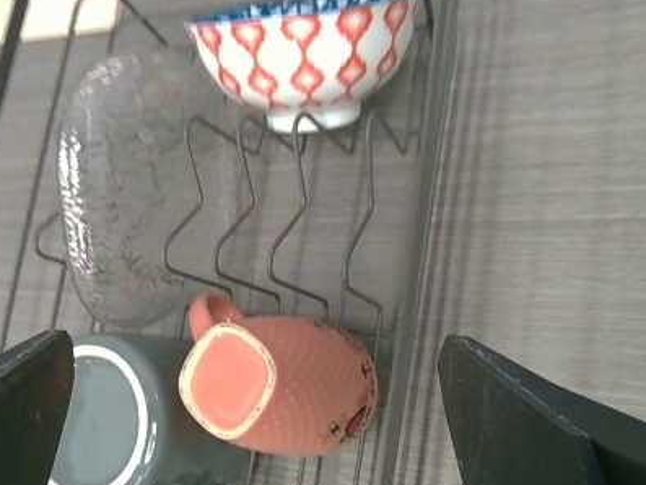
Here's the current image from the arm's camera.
1. Suppose two grippers wait at opposite side edges of the image. Which one, right or left, has the longer reach to the mug?
right
2. If a robot that mixes up left and right were told to grab the one on the left in this view, which of the cup or the mug would it grab?
the cup
